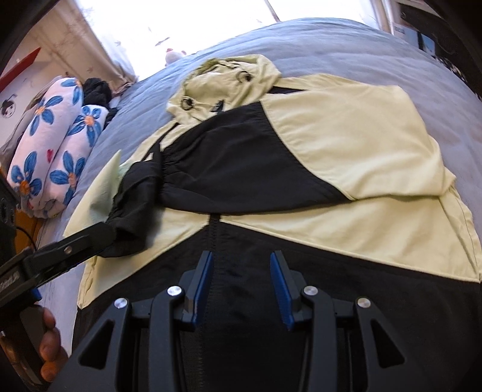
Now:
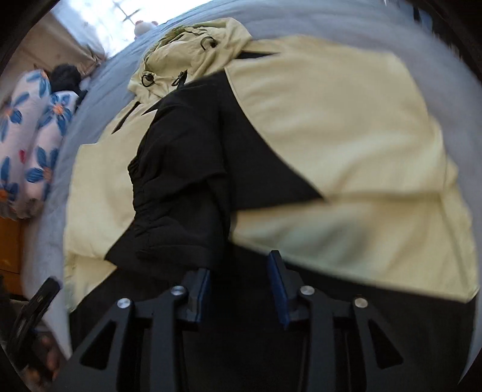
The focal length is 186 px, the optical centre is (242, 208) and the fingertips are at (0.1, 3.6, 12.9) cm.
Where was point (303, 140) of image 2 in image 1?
[328, 159]
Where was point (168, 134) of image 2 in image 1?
[208, 148]
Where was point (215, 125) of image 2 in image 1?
[252, 144]
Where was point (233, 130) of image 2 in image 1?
[269, 150]
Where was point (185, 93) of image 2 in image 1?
[226, 117]
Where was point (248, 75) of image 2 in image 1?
[281, 107]
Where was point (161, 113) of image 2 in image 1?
[203, 131]
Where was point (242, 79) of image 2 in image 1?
[276, 110]
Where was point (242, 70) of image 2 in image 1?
[276, 103]
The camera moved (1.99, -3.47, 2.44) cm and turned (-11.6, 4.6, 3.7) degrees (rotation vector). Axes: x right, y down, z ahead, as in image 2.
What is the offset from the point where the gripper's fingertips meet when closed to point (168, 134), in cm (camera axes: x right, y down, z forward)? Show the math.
Match in image 1: (208, 148)
Lens distortion: too large to triangulate
Depth by eye ≈ 14.3 cm
Right of the camera ≈ -6.4 cm
Down from the camera ≈ -6.4 cm
From the fingertips = (right, down, depth) − fingertips = (-6.4, -6.4, 14.3) − (0.1, 3.6, 12.9) = (-6.5, -10.0, 1.4) cm
Between the fingers? no
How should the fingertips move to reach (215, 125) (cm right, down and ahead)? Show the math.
Match in image 1: (252, 144)
Lens distortion: too large to triangulate
Depth by eye ≈ 16.0 cm
Right of the camera ≈ -2.5 cm
Down from the camera ≈ -7.8 cm
From the fingertips = (right, down, depth) − fingertips = (-2.5, -7.8, 16.0) − (0.1, 3.6, 12.9) = (-2.6, -11.4, 3.1) cm
Between the fingers? no
